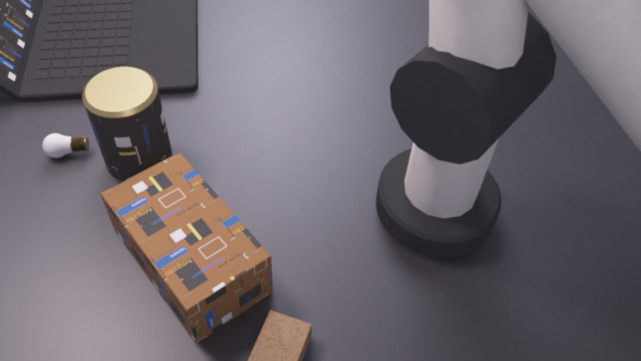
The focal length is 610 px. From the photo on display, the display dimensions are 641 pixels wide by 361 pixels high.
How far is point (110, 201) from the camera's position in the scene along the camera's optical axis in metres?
0.581

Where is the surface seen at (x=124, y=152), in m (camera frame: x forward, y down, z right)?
(0.635, -0.029, -0.203)

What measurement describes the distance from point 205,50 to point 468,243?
0.440m

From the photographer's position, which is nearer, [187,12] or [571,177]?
[571,177]

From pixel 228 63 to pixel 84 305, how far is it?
0.372 m

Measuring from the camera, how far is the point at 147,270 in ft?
1.909

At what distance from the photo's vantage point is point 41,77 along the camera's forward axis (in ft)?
2.505

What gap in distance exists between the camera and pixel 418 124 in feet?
1.734

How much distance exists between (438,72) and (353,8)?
1.505 ft

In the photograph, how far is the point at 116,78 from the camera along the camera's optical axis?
24.62 inches

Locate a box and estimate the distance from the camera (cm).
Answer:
[189, 245], 55.4 cm

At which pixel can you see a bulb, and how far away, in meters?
(64, 145), 0.684 meters

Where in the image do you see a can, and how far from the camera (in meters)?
[127,120], 0.602 meters

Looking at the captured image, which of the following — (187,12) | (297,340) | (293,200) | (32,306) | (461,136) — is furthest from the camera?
(187,12)

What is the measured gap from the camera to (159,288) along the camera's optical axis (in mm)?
578

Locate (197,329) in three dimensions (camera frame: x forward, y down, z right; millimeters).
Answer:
(546, 132, -110)

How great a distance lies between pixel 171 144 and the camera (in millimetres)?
719

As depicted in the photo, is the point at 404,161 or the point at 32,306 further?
the point at 404,161

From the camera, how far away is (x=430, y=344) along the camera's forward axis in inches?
22.54

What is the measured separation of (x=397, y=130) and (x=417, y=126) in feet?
0.713
